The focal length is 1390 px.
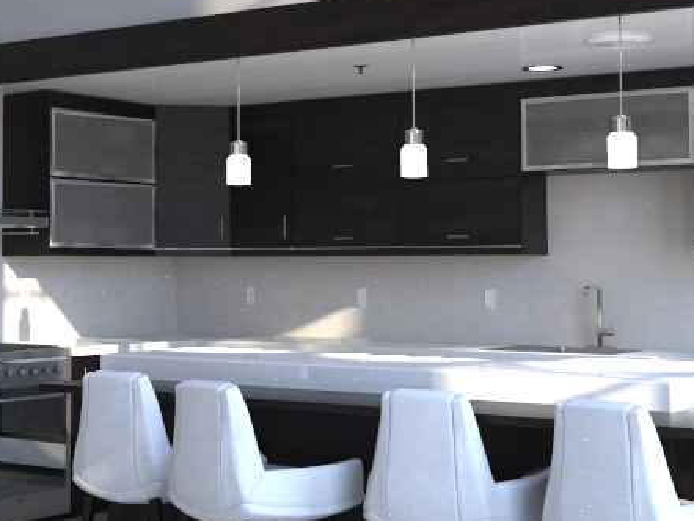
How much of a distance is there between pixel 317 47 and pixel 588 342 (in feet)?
8.79

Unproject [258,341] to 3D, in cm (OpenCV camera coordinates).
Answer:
(-50, 46, 791)

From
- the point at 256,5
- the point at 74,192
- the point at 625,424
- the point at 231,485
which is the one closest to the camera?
the point at 625,424

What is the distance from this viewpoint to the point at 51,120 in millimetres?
7500

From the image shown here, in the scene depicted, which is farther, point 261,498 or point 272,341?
point 272,341

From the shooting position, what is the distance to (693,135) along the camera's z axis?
272 inches

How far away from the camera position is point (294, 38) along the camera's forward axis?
570 cm

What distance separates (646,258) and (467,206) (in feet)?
3.13

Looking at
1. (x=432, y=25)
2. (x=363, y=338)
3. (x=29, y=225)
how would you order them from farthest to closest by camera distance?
(x=363, y=338) → (x=29, y=225) → (x=432, y=25)

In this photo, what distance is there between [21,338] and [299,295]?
5.64 feet

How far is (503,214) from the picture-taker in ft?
24.4

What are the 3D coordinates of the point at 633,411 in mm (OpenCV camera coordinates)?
(756, 399, 3824)

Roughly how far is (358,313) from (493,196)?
1.26 m

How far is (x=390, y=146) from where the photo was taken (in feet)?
25.6

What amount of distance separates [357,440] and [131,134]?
368 cm

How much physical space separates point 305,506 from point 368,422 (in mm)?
560

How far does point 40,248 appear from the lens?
7.50 metres

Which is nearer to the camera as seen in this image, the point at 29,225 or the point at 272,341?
the point at 29,225

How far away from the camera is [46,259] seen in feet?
26.2

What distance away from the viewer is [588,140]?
283 inches

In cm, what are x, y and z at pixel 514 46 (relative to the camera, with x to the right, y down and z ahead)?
(74, -95, 623)

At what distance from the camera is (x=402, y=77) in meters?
7.21

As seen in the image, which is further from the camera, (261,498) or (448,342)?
(448,342)
